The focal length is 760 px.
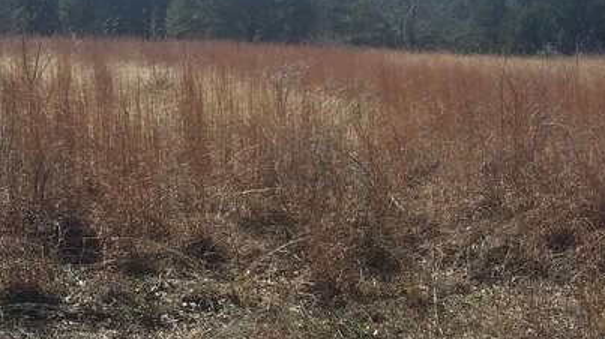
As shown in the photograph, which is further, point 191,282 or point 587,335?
point 191,282

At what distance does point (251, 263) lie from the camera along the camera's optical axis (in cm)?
491

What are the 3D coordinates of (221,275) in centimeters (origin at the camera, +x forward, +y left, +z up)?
(481, 51, -67)

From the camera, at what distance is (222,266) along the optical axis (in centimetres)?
492

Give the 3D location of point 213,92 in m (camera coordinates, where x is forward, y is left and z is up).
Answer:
(7.55, 0.87, 0.76)

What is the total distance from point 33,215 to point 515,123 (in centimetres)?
413

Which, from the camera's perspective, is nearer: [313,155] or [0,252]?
[0,252]

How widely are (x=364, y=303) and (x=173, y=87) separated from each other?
135 inches

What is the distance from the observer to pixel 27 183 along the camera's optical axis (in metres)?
5.16

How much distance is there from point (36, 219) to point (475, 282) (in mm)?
2847

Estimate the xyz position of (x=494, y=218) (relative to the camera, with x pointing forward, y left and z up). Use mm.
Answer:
(5713, -1461, -371)

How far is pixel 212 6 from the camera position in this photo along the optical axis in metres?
31.1

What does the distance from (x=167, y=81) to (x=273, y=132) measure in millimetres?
2252

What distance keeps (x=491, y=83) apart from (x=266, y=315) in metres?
6.14

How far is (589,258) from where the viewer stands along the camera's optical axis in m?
4.89

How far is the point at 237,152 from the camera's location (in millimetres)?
6299

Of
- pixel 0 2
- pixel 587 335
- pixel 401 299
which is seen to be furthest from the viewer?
pixel 0 2

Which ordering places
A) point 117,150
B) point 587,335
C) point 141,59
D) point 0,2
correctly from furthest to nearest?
point 0,2
point 141,59
point 117,150
point 587,335

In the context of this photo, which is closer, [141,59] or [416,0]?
[141,59]

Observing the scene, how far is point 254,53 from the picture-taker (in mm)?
14098

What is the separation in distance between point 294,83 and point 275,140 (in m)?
1.95

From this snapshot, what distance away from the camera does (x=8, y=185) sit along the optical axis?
16.7 ft

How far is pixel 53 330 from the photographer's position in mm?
4009
